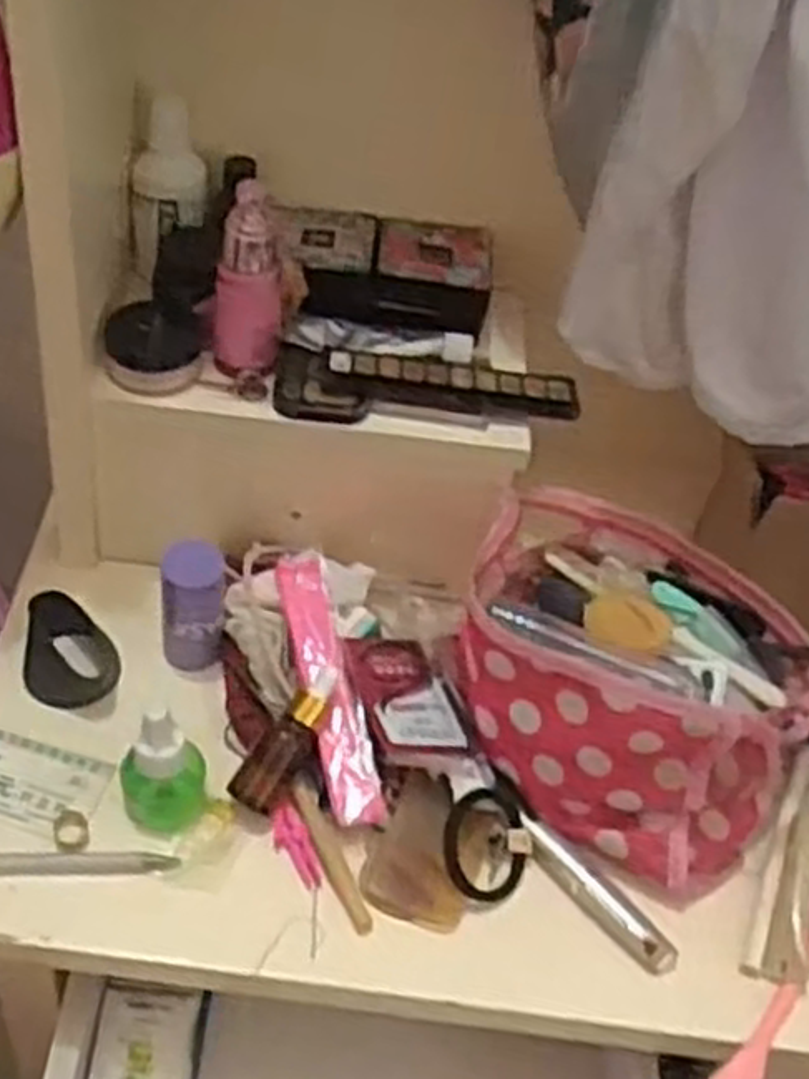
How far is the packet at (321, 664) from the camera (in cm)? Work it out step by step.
Endpoints: (294, 555), (364, 826)
Real span ≈ 15.1 cm
Apparent span = sqrt((364 - 294)^2 + (826 - 555)^2) = 280 px
Focal length ≈ 1180 px
Depth = focal length * real span / apparent span = 1180 * 15.1 / 280 = 63.6 cm
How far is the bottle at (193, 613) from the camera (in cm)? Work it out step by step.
Endpoints: (193, 539), (193, 672)
Real span ≈ 7.6 cm
Apparent span = 672 - 539 = 133 px
Depth = focal length * real span / apparent span = 1180 * 7.6 / 133 = 67.4 cm
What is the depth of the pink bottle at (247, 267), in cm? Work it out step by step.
Endpoints: (256, 180), (241, 380)
Real span ≈ 10.8 cm
Apparent span = sqrt((256 - 241)^2 + (380 - 180)^2) = 201 px
Depth = focal length * real span / apparent span = 1180 * 10.8 / 201 = 63.4 cm
